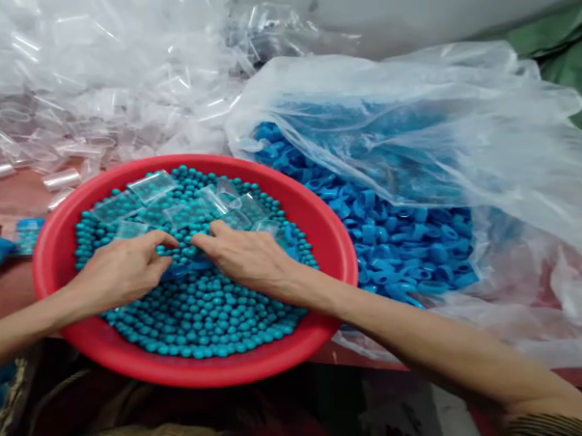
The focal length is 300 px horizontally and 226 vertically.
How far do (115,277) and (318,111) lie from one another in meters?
0.343

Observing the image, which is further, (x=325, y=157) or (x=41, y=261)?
(x=325, y=157)

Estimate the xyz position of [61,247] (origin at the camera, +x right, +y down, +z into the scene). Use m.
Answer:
(-0.231, 0.040, 0.265)

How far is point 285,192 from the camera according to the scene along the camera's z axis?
412 mm

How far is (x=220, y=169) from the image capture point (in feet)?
1.286

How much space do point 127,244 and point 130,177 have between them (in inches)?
5.79

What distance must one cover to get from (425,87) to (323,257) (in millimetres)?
342

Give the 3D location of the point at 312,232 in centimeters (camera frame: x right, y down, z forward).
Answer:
(2.5, 2.4, 40.5)

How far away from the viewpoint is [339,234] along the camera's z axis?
0.380 meters

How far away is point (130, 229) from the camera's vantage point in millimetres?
331

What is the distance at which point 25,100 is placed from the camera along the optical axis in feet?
1.349

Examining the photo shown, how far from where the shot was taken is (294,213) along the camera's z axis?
416 millimetres

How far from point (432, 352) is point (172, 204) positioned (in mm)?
309

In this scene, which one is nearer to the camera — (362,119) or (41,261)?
(41,261)

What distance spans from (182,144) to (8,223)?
29.0 centimetres

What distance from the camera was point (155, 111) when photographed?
17.86 inches

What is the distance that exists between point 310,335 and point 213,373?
0.327 ft

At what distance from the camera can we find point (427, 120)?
0.533 m

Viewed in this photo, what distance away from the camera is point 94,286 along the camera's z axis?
7.90 inches

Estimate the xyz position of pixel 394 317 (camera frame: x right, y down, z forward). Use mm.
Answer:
(78, 105, 269)
